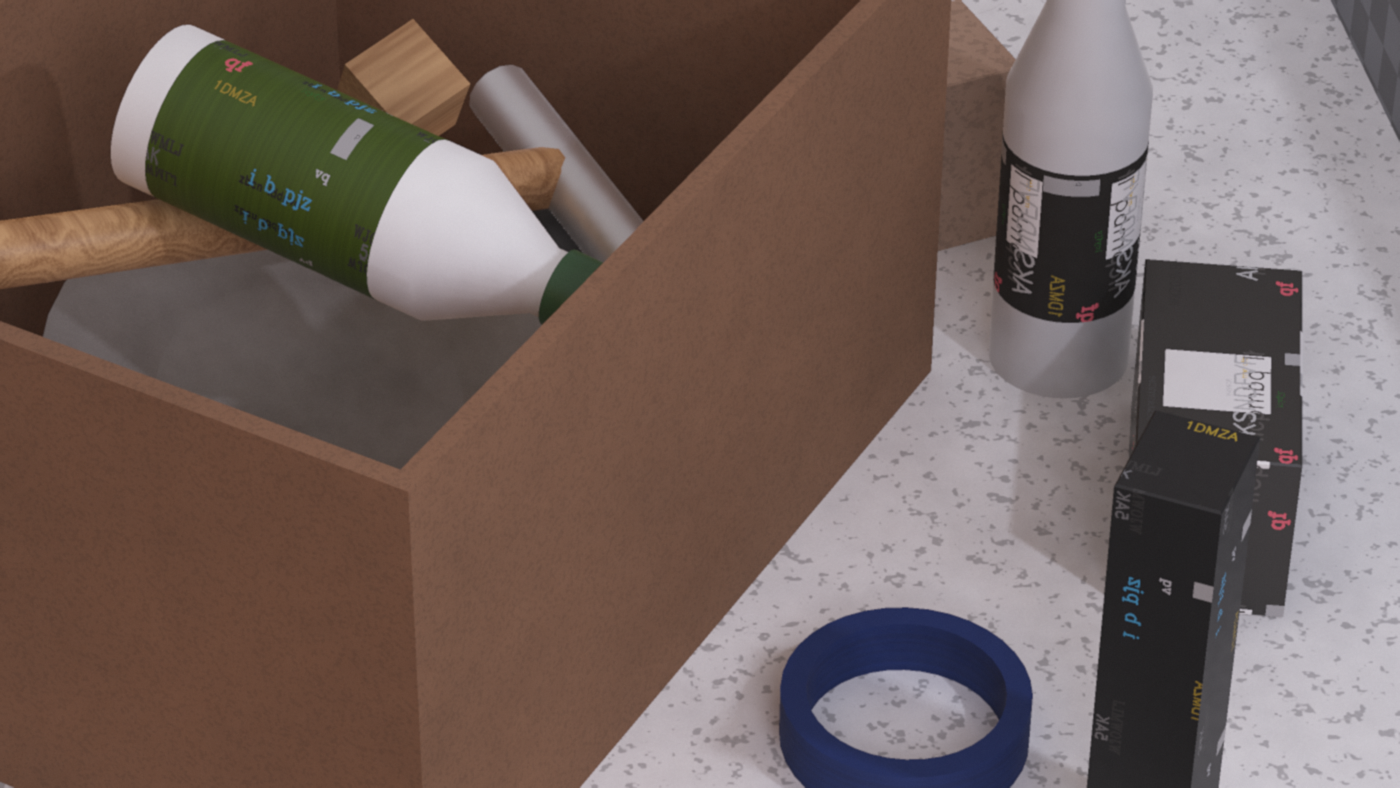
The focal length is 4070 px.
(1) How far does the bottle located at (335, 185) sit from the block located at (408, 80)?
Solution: 10 cm
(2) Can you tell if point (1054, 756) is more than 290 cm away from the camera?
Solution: No
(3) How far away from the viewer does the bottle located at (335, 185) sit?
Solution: 147 cm
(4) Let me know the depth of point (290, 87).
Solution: 149 cm
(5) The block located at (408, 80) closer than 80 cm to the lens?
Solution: No
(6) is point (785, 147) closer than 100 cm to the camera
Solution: No
